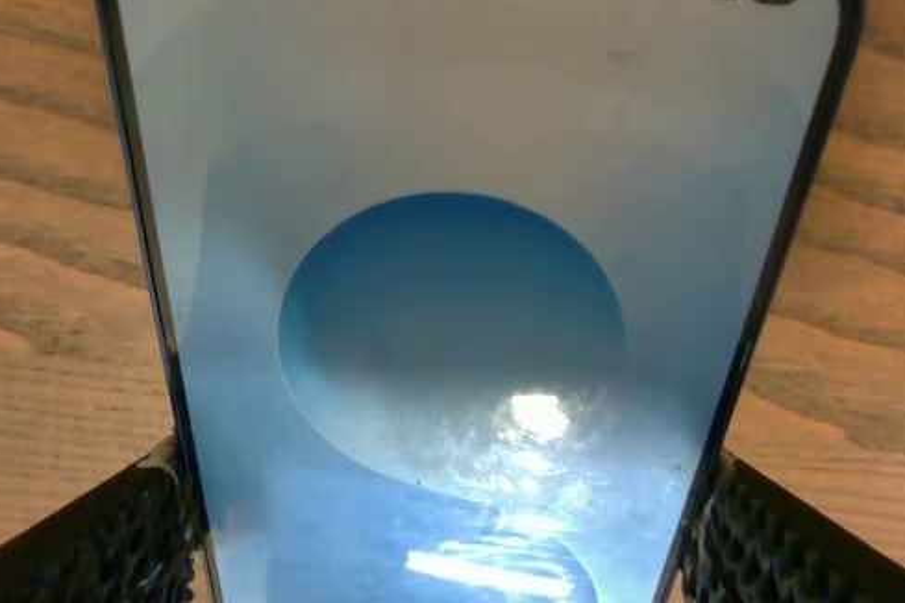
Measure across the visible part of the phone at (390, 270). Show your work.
Actual size ≈ 7.3 cm
Edges: (147, 270), (778, 270)
Size in the image = 778 − 147 = 631 px
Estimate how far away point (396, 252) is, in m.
0.068
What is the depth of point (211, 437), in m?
0.082
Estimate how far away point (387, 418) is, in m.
0.079
